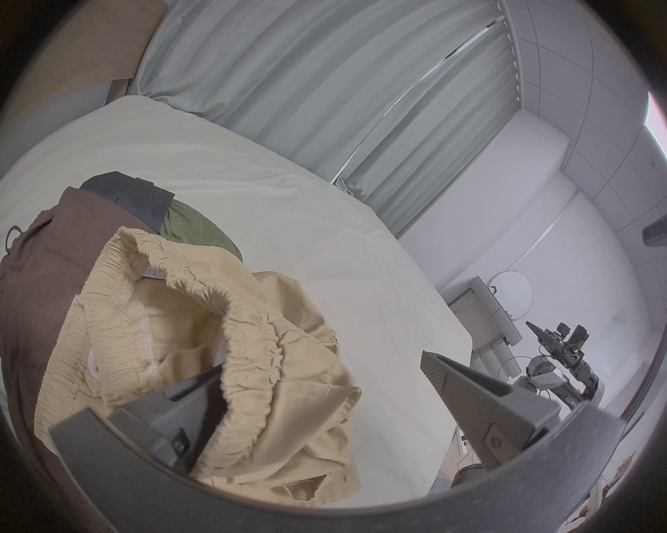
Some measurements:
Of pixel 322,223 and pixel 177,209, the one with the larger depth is pixel 322,223.
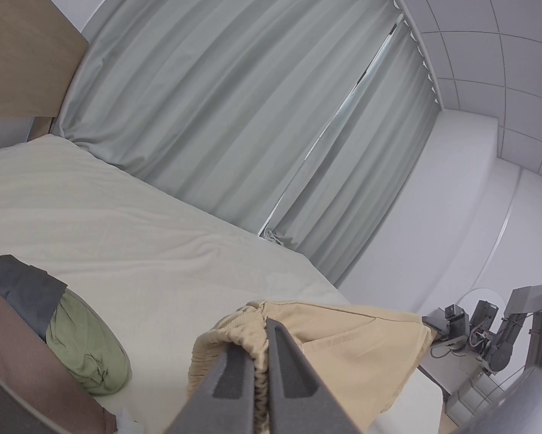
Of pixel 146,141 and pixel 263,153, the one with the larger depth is pixel 263,153.
